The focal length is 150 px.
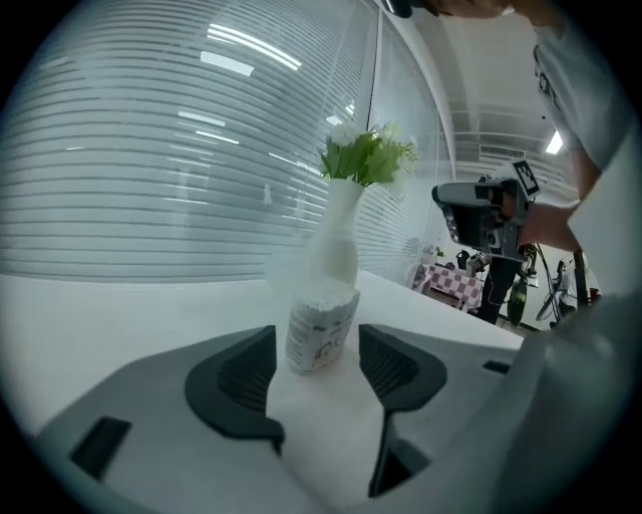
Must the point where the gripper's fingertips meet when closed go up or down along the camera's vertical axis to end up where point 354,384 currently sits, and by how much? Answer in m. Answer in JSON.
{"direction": "down", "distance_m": 0.082}

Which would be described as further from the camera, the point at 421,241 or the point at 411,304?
the point at 421,241

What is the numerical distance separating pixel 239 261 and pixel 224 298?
0.094 metres

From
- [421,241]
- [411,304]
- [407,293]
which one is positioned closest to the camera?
[411,304]

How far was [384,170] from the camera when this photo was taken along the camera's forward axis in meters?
0.184

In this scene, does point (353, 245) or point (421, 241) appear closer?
point (353, 245)

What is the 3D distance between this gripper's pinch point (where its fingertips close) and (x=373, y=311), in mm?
203

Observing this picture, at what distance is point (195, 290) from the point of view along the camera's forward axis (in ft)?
0.664

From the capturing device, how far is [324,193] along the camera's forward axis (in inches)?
14.74

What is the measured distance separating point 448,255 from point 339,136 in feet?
9.390

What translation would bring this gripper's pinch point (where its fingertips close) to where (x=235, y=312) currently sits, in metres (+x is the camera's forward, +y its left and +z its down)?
(0.080, 0.128, 0.028)

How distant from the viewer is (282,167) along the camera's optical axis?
0.957 ft

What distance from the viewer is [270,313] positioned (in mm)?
214

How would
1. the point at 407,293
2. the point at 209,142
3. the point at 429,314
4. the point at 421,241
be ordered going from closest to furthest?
the point at 209,142 < the point at 429,314 < the point at 407,293 < the point at 421,241

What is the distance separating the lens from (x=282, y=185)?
30.6 centimetres

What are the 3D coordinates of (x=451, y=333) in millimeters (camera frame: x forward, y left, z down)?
(224, -259, 156)

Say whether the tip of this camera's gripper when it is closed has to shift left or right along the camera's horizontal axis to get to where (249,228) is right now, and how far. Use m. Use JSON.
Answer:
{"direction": "left", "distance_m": 0.151}

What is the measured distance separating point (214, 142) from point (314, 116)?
239 mm

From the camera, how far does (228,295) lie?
22.1 cm

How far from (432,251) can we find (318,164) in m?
1.788

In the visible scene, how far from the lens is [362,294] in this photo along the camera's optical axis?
1.148 feet

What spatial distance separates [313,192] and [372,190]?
0.869 ft

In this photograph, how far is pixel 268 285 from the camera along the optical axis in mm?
297

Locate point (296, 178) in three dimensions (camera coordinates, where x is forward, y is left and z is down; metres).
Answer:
(0.321, 0.056, -0.176)

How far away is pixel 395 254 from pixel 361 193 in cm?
73.3

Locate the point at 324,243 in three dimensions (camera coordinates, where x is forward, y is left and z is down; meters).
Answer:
(0.216, -0.005, -0.017)

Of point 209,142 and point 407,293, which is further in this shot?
point 407,293
